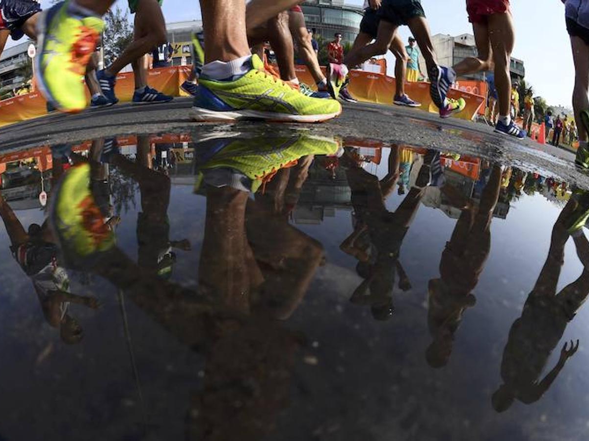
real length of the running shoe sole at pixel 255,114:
28.5 cm
